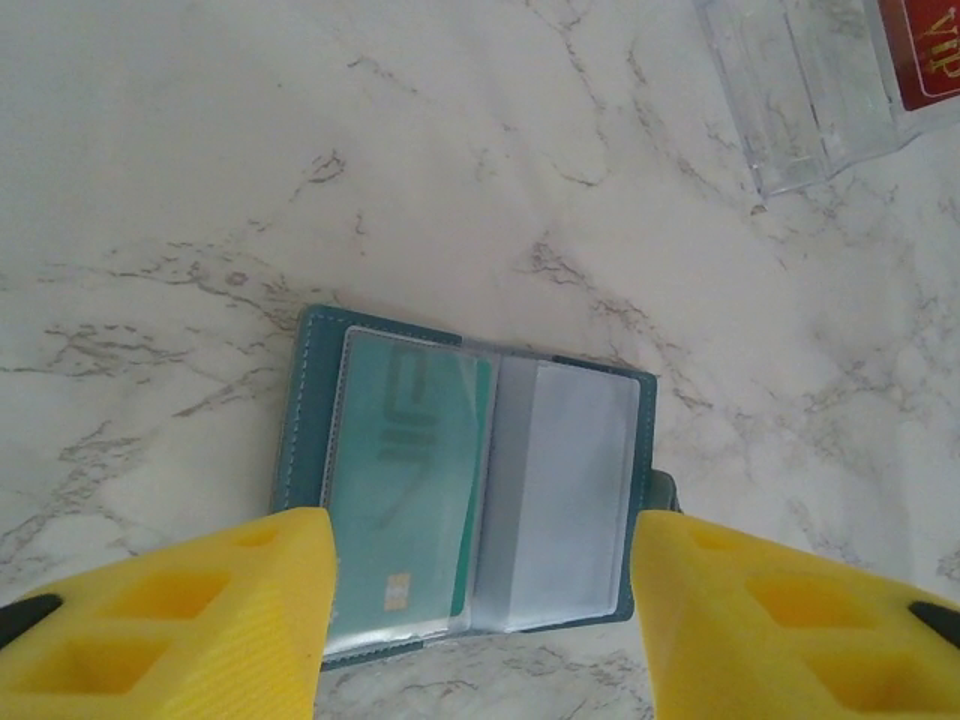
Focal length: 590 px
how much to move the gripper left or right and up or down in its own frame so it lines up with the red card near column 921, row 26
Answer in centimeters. In the tool frame, pointing the fingers straight at the red card near column 921, row 26 calls for a shift of 21.4 cm to the right and 7.3 cm up.
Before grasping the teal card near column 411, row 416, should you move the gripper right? No
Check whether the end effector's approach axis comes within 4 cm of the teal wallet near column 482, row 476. No
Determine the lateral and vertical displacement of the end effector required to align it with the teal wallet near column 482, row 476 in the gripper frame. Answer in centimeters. Move the gripper 0.1 cm to the left and 6.1 cm down.
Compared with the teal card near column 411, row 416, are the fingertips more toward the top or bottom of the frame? The fingertips are closer to the bottom edge than the teal card near column 411, row 416.
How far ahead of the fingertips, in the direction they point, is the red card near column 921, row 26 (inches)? About 10.5 in, forward only.
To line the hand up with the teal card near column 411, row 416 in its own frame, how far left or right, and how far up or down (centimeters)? In the gripper's own frame, pointing the fingers straight at the teal card near column 411, row 416 calls for a shift of 2.3 cm to the left and 3.1 cm down.
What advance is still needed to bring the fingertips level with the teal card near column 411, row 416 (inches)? The teal card near column 411, row 416: 3.1 in.
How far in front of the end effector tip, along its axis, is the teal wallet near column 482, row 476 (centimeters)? Roughly 8.6 cm.
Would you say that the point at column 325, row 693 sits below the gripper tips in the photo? Yes.
